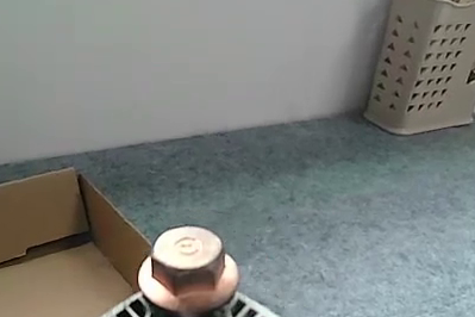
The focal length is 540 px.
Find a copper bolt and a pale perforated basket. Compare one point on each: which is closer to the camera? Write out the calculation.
Copper bolt: at (188, 277), depth ~ 11.1 cm
Pale perforated basket: at (442, 44), depth ~ 60.5 cm
Compare the depths: 11.1 < 60.5
Answer: copper bolt
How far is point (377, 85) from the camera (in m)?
0.664
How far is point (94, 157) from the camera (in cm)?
52.6
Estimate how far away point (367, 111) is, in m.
0.687
